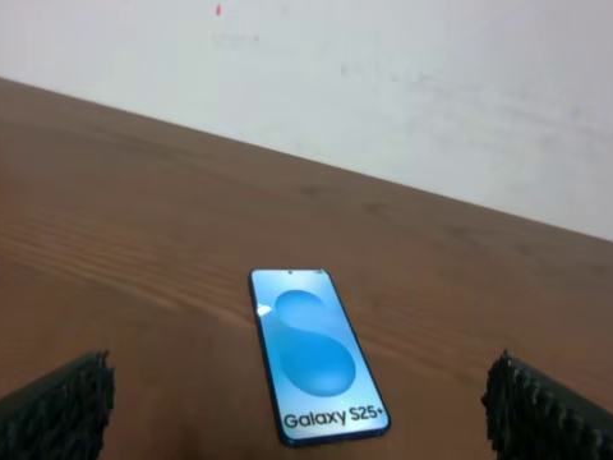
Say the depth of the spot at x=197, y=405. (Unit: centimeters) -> 25.6 centimetres.
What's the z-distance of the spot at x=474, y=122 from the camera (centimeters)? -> 56.2 centimetres.
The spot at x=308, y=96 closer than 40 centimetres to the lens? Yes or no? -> No.
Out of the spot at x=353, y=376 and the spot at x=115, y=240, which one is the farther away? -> The spot at x=115, y=240.
